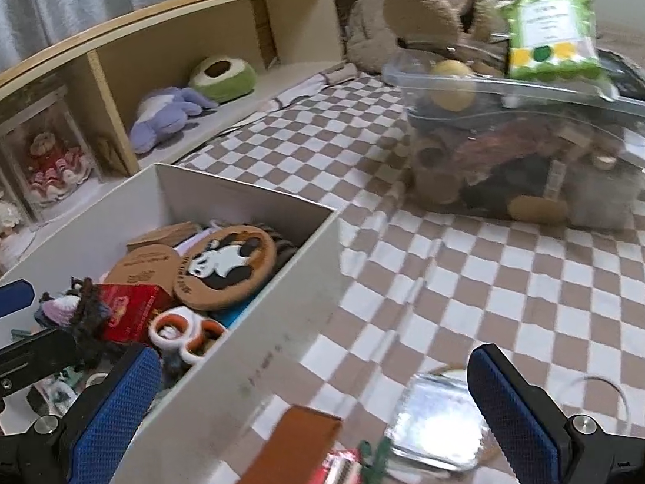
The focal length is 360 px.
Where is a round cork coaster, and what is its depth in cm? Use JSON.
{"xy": [229, 263], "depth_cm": 30.7}
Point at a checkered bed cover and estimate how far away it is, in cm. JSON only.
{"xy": [477, 268], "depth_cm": 38.6}
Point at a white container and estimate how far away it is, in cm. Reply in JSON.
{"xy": [176, 446], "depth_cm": 19.5}
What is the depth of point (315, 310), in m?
0.326
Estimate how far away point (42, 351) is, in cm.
11.5
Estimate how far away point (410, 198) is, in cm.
50.7
